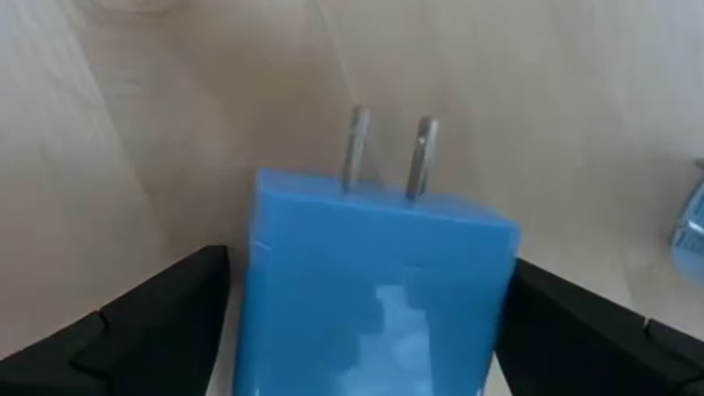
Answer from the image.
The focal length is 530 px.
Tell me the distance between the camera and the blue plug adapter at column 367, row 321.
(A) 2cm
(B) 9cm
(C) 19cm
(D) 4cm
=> B
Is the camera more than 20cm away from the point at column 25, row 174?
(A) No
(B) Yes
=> A
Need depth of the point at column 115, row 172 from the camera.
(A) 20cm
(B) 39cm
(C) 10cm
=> C
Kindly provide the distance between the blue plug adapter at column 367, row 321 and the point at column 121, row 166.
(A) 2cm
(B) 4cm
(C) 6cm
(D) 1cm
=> C
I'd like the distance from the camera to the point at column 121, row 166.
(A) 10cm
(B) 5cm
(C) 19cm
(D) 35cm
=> A
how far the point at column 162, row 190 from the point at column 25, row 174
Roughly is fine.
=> 3cm
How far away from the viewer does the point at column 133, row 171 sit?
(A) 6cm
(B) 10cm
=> B
